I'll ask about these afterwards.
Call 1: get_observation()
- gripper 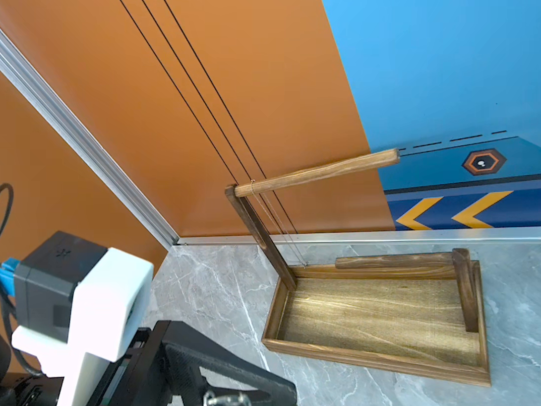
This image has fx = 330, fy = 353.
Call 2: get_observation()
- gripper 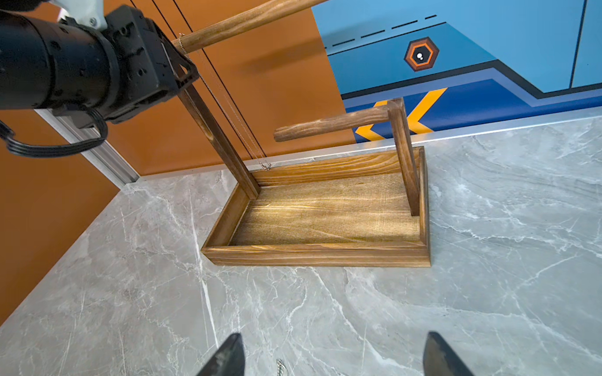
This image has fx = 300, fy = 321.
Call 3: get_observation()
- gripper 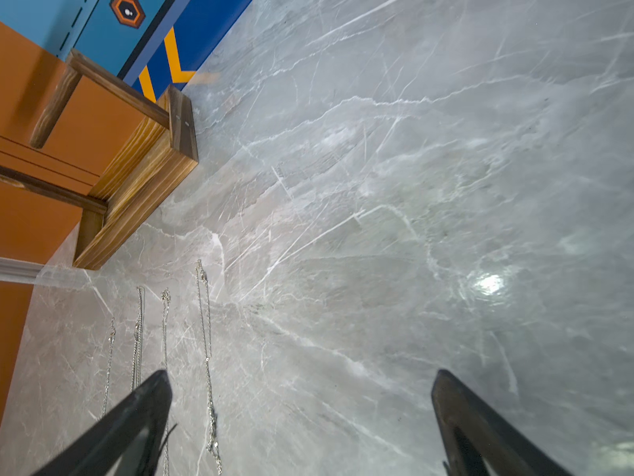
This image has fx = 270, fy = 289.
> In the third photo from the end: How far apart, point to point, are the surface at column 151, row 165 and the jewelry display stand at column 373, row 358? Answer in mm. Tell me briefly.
Somewhere around 604 mm.
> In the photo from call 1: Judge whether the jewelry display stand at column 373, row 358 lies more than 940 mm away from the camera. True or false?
false
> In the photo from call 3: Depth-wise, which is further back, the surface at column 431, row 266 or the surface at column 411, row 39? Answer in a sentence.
The surface at column 411, row 39 is the more distant one.
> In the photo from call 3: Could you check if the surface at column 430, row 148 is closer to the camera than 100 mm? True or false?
false
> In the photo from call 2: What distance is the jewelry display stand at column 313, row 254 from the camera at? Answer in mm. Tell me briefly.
363 mm or so.
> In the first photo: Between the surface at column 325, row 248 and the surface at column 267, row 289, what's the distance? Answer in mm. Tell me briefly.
Somewhere around 139 mm.
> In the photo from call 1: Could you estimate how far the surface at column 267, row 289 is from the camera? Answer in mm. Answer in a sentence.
The depth is 686 mm.
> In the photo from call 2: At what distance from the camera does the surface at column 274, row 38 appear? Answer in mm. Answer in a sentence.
The camera is 456 mm from the surface at column 274, row 38.
